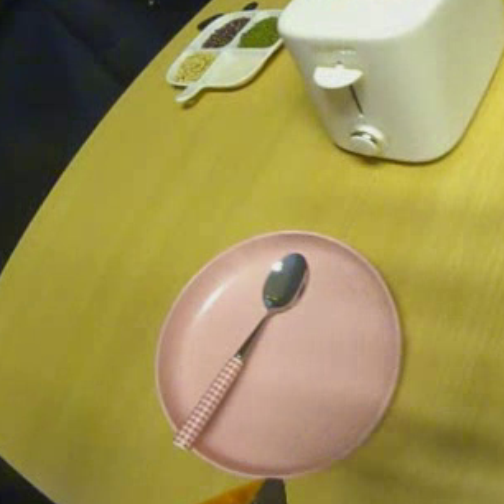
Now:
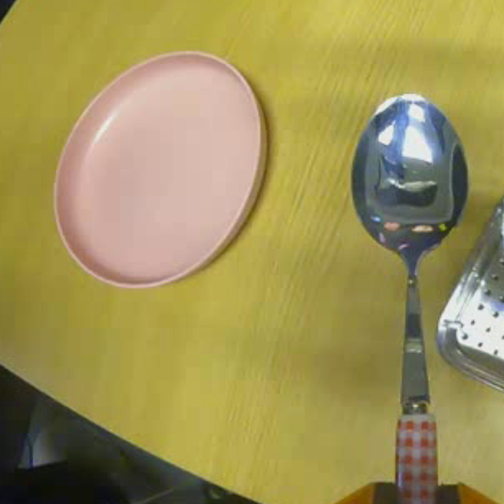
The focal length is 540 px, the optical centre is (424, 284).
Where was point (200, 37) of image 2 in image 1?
[315, 211]
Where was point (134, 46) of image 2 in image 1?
[240, 210]
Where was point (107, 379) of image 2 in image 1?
out of view
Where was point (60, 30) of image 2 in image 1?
[152, 172]
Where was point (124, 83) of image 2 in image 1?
[236, 253]
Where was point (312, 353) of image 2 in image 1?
out of view
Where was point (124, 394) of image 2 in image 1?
out of view
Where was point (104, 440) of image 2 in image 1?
out of view
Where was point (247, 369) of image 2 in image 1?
out of view
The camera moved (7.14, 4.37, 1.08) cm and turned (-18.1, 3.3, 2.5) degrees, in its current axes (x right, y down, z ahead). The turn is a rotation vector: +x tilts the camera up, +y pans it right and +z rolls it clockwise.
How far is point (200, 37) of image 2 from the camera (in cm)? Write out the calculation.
Match in image 1: (315, 211)
Lens distortion: too large to triangulate
Estimated depth ≈ 40.5 cm
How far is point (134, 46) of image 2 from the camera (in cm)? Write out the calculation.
Match in image 1: (240, 210)
Lens distortion: too large to triangulate
Estimated depth ≈ 41.9 cm
